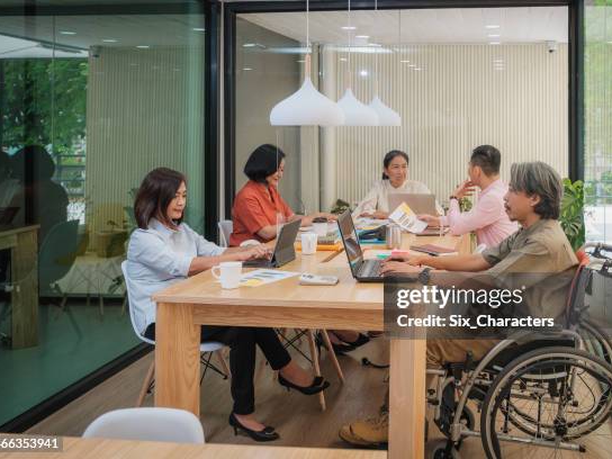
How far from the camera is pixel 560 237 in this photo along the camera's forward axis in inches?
122

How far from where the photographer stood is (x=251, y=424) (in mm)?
3606

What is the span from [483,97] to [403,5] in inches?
38.3

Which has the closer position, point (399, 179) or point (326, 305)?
point (326, 305)

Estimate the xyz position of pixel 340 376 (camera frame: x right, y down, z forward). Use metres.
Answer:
(0.20, 0.85, 4.45)

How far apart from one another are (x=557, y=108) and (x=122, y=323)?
12.1ft

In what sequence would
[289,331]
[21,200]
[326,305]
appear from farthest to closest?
[289,331] > [21,200] > [326,305]

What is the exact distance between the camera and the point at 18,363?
3734mm

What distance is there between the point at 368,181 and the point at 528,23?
1.78 meters

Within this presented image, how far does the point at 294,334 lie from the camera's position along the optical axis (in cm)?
573

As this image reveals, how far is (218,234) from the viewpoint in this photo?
6.47m

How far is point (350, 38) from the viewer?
6.33 m

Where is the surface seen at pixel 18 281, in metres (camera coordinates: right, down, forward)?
(-1.35, 0.25, 3.64)

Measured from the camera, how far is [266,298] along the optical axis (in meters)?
2.85

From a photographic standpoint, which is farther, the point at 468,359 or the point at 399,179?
the point at 399,179

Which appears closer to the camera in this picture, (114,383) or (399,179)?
(114,383)

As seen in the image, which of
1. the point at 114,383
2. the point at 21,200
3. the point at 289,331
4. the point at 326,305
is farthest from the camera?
the point at 289,331

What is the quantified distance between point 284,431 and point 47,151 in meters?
1.81

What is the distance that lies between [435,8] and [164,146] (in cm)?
241

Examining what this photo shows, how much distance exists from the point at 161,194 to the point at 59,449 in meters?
2.02

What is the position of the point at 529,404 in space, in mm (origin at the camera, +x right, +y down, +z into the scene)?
(1081, 847, 3709)

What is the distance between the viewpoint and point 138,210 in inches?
139

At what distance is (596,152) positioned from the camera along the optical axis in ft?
13.8
